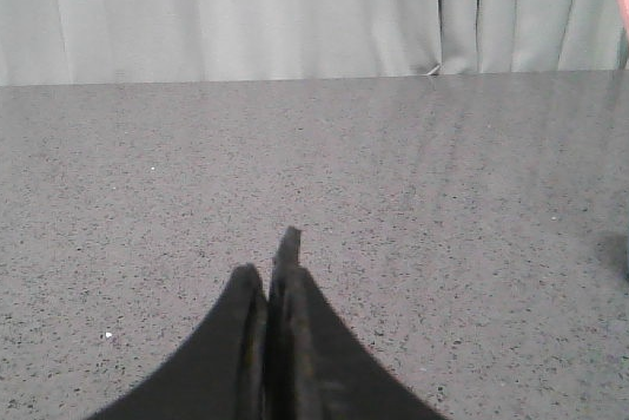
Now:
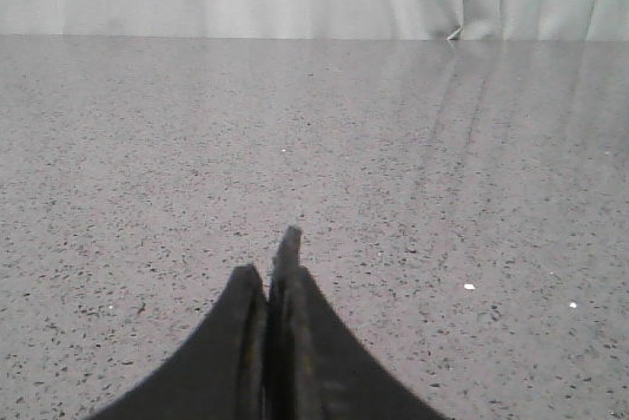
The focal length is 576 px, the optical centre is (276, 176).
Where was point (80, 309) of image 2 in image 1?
hidden
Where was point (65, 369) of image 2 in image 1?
out of view
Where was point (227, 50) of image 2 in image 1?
[225, 97]
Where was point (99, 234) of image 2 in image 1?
[127, 324]
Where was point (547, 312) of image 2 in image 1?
[482, 391]
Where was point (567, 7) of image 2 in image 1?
[538, 42]
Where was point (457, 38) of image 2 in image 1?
[437, 73]
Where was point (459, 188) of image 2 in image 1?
[424, 261]
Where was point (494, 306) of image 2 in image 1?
[441, 387]
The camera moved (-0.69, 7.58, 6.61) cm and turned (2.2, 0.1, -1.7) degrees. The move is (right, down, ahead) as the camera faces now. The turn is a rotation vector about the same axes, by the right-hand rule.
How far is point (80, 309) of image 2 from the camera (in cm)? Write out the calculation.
Match in image 1: hidden, so can't triangulate
Depth by eye ≈ 24.6 cm
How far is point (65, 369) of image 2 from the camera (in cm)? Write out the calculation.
Match in image 1: out of view, so can't triangulate
Depth by eye ≈ 21.4 cm
